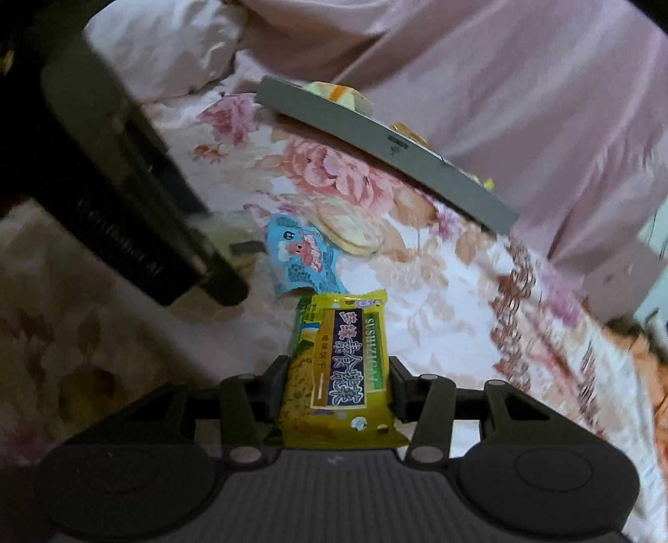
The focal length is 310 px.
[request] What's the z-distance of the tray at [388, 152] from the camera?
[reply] 304 mm
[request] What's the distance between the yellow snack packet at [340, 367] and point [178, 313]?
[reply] 94 mm
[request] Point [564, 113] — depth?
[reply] 418 mm
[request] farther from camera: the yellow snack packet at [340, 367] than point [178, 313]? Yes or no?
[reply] No
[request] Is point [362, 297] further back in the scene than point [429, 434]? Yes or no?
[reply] Yes
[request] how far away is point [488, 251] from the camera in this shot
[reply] 321 mm
